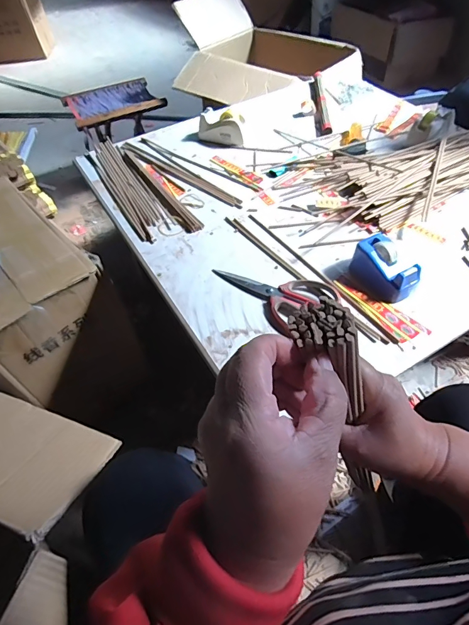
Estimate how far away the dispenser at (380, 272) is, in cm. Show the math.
Edges: (356, 245), (415, 289)
Physical span ≈ 11.2 cm
Apparent span = √((415 − 356)² + (289 − 245)²) = 74 px
Focal length ≈ 390 px
Distance = focal length × physical span ÷ apparent span = 390 × 11.2 ÷ 74 = 59.0 cm
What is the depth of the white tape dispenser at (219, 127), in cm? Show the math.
Edges: (198, 123), (244, 123)
Physical span ≈ 10.5 cm
Apparent span = 244 − 198 = 46 px
Distance = focal length × physical span ÷ apparent span = 390 × 10.5 ÷ 46 = 89.0 cm
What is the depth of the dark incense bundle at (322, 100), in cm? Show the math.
Edges: (316, 72), (327, 135)
Physical span ≈ 16.0 cm
Apparent span = √((327 − 316)² + (135 − 72)²) = 64 px
Distance = focal length × physical span ÷ apparent span = 390 × 16.0 ÷ 64 = 97.5 cm
